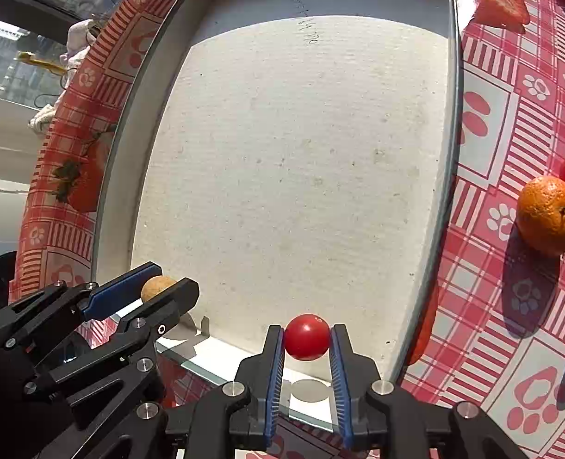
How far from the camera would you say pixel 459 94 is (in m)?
0.121

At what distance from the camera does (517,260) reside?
0.105 m

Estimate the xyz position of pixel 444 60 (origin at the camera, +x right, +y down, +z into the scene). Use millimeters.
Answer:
(88, -100, 123)

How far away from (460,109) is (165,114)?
0.663 feet

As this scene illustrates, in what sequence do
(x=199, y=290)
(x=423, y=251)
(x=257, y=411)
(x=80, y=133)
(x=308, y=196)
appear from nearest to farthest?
(x=257, y=411) → (x=423, y=251) → (x=308, y=196) → (x=199, y=290) → (x=80, y=133)

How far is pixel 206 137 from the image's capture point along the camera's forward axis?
7.07 inches

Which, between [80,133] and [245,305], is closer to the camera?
[245,305]

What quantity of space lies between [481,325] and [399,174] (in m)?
0.087

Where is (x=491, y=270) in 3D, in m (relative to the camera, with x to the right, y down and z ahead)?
(0.102, 0.017, 0.111)

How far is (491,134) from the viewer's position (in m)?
0.115

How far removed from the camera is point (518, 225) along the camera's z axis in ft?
0.320

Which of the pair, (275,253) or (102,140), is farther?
(102,140)

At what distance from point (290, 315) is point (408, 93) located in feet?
0.451

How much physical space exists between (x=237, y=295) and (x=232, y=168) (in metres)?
0.076

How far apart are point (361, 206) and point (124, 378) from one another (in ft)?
0.427

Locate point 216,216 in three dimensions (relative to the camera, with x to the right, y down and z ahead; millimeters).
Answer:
(-40, -8, 170)

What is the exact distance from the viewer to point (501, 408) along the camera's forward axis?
0.096 m

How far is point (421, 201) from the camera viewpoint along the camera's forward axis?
12.5cm

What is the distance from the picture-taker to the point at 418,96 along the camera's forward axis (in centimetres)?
12.8

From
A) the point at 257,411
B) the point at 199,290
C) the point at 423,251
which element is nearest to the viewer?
the point at 257,411

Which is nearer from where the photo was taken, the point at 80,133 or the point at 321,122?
the point at 321,122

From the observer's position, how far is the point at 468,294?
115mm

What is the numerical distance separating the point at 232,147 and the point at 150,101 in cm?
8.8
